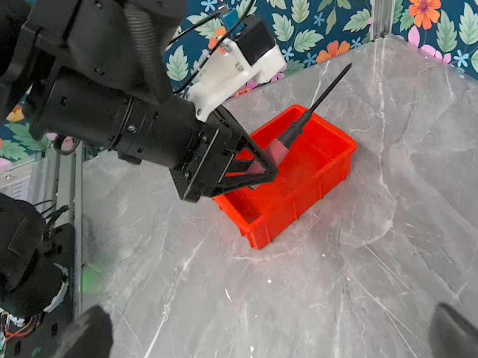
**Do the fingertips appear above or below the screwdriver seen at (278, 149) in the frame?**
below

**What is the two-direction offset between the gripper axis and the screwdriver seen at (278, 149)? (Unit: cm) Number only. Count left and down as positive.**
-2.2, 7.0

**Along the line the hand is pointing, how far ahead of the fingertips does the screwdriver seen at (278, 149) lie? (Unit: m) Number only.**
0.239

